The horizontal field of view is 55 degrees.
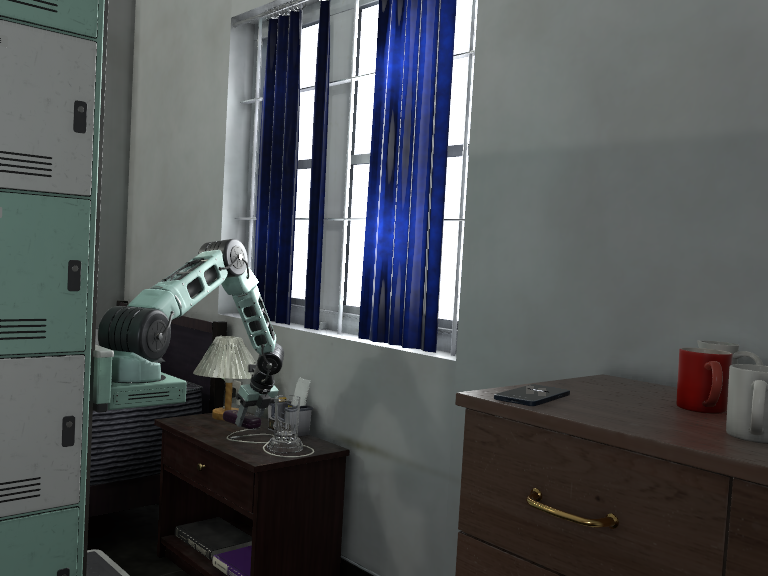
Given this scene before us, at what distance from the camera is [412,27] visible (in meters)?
2.00

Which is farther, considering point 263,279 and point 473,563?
point 263,279

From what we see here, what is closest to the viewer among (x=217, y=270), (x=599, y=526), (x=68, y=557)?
(x=599, y=526)

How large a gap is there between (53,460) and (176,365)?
1495 mm

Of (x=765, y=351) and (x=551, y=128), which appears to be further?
(x=551, y=128)

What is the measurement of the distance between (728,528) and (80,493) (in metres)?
1.16

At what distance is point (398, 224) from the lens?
203.1 cm

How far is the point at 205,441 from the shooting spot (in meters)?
2.14

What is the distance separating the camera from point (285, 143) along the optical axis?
243.5 cm

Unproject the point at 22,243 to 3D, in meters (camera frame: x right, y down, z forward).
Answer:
(-0.658, -0.081, 1.342)

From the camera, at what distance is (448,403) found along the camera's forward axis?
6.131 ft

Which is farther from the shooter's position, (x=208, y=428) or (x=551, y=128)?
(x=208, y=428)

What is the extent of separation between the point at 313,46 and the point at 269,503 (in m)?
1.51

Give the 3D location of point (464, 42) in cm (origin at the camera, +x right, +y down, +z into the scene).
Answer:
(22.0, -67.0, 201.2)

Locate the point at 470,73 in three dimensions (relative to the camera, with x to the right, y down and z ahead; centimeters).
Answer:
(22.3, -55.4, 190.5)

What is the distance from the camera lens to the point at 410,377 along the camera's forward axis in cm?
197.3

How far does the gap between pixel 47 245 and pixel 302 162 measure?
4.168ft

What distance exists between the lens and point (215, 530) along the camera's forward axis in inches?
93.81

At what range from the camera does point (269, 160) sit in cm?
253.5

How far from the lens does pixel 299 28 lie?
93.87 inches

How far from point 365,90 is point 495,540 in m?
1.55

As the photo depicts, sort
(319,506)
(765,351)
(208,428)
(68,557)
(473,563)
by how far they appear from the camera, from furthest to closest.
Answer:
1. (208,428)
2. (319,506)
3. (68,557)
4. (765,351)
5. (473,563)

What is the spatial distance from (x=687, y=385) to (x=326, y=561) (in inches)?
51.74
